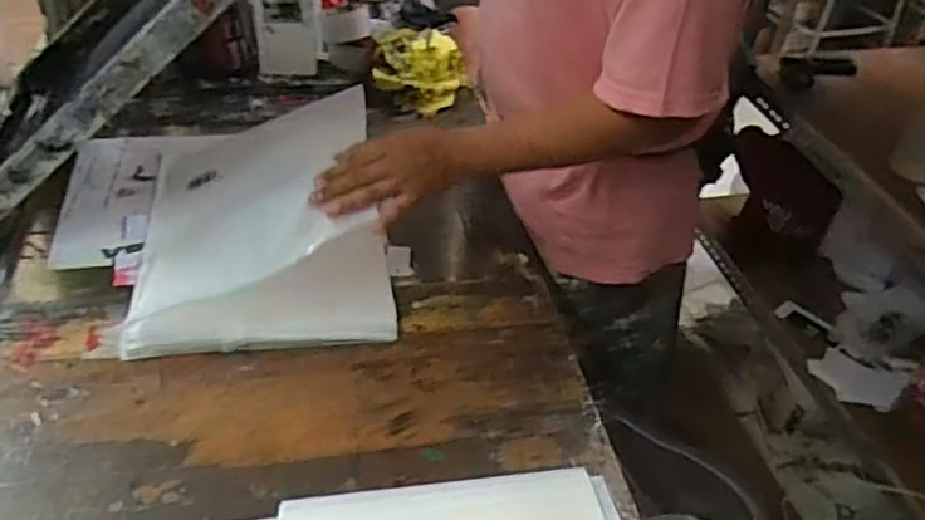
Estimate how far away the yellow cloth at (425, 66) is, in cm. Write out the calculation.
Opposite edges: (371, 76), (466, 76)
Physical size ~ 16.4 cm
Apparent size = 466 - 371 = 95 px
Focal length ~ 790 px
Distance from the camera = focal length * physical size / apparent size = 790 * 16.4 / 95 = 136.4 cm
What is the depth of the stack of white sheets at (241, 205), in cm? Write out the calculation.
Opposite edges: (119, 329), (398, 329)
Physical size ~ 34.5 cm
Apparent size = 398 - 119 = 279 px
Distance from the camera = focal length * physical size / apparent size = 790 * 34.5 / 279 = 97.7 cm
